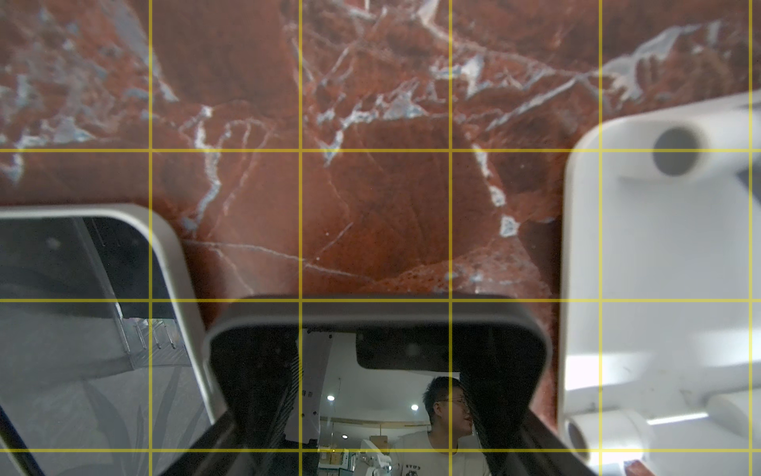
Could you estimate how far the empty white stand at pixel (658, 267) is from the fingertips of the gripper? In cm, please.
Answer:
9.0 cm away.
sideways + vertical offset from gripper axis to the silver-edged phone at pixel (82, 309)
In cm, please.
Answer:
8.5 cm left and 3.6 cm up, then it's aligned.
